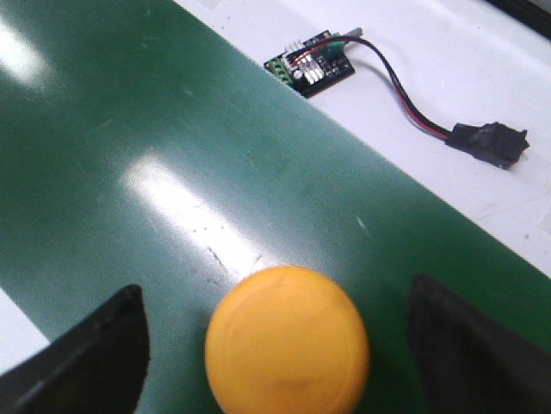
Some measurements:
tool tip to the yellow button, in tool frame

Head 0.1 cm to the right, 1.3 cm down and 0.2 cm forward.

